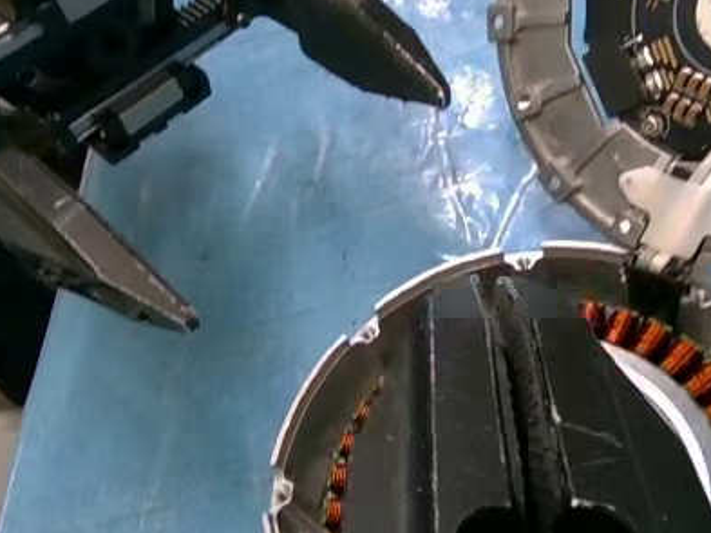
Q1. How far away from the viewer does pixel (56, 508) sit (centimeters)? Leave out the unit.
A1. 17.9

Q2. In the actual world, pixel (56, 508) is how far from pixel (429, 264) (centimeters)? Leave out the unit.
A2. 10.9

Q3. what is the distance from camera to pixel (429, 264) minus the distance to pixel (523, 517)
(in centimeters) Leave out the unit.
A3. 13.1

Q4. Which one is closer to the lens, pixel (94, 407) or pixel (693, 62), in this image?
A4. pixel (693, 62)

Q5. I want to know how far pixel (641, 327) is from the camera. (in centimeters) Leave out the unit.
A5. 12.9

Q6. Could you estimate how far pixel (8, 9) is from the camera (centimeters)? Leave out the unit.
A6. 16.5

Q7. Please compute the straight-line distance between pixel (8, 9) and pixel (94, 407). (in centimeters) Leave out the unit.
A7. 10.1

Q8. Measure pixel (693, 62) to pixel (523, 517), straight line. (in centimeters) Leave out the unit.
A8. 9.6

